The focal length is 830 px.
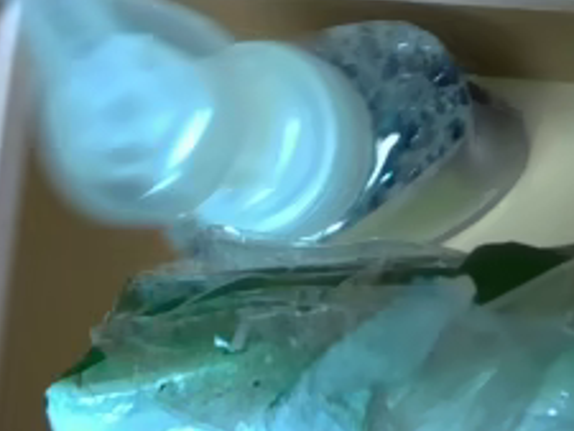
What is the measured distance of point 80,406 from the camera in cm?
6.9

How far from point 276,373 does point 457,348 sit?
15mm

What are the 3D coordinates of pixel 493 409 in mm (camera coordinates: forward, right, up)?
(63, 16, -15)

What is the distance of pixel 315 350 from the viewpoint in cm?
6.8

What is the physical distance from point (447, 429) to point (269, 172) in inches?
4.21

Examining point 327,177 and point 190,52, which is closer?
point 190,52

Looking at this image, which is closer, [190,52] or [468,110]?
[190,52]

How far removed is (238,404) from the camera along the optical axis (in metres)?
0.07

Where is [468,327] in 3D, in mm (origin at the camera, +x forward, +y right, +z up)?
(67, 15, -9)

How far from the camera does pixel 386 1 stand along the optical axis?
0.20 meters

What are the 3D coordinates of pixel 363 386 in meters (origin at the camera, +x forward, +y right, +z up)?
(0.065, 0.006, -0.013)

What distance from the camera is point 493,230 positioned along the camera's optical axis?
0.901 feet

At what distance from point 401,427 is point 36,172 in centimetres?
19.3

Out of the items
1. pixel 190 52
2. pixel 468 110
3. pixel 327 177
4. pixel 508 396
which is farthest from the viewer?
pixel 468 110

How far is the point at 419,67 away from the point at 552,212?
10.3cm

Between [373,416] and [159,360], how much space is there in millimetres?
19

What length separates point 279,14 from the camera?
225mm

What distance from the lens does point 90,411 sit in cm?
6.9

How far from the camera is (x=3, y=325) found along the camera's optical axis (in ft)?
0.77

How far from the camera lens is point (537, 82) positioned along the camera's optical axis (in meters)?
0.27

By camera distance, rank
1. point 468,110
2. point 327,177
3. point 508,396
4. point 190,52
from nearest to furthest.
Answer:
1. point 508,396
2. point 190,52
3. point 327,177
4. point 468,110

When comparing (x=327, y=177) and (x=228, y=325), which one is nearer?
(x=228, y=325)

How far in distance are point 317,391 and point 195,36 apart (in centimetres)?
8.8
